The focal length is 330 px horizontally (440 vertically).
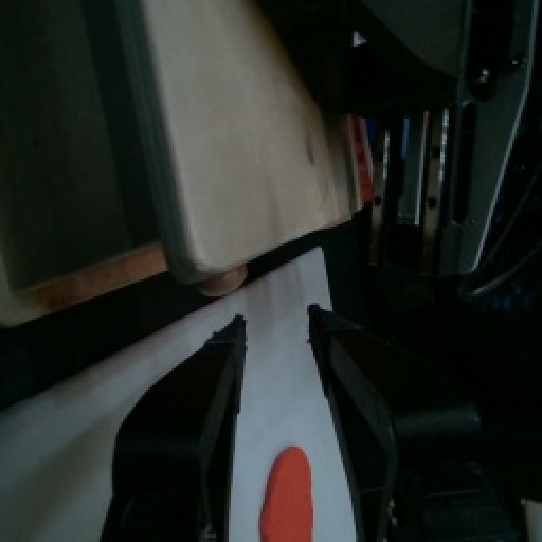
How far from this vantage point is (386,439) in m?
0.08

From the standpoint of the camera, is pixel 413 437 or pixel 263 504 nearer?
pixel 413 437

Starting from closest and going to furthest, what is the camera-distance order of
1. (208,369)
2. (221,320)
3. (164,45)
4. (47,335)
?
1. (164,45)
2. (208,369)
3. (47,335)
4. (221,320)

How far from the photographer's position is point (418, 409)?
0.07 m

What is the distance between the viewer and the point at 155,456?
7.2 centimetres

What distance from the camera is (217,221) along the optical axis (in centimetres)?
7.2

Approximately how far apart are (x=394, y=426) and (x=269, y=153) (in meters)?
0.06

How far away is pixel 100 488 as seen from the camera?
0.486 ft

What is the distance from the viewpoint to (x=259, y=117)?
0.09 m

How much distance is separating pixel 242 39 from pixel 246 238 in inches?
1.64

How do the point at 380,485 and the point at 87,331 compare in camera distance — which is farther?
the point at 87,331

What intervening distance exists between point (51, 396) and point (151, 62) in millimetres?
123

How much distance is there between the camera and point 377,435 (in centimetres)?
8.3

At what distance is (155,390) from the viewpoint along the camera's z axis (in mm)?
89

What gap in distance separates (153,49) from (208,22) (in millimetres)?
21

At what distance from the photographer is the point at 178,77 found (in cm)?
6.7

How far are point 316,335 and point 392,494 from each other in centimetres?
6.8

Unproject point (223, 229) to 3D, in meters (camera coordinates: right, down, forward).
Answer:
(-0.011, -0.008, 0.074)

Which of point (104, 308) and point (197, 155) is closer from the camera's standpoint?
point (197, 155)

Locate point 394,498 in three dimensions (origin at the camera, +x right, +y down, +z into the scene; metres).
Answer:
(0.028, 0.039, 0.076)

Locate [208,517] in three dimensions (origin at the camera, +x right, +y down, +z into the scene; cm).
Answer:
(-1.6, 4.6, 8.2)

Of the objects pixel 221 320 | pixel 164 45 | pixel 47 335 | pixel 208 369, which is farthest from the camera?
pixel 221 320

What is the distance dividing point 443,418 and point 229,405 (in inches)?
2.75
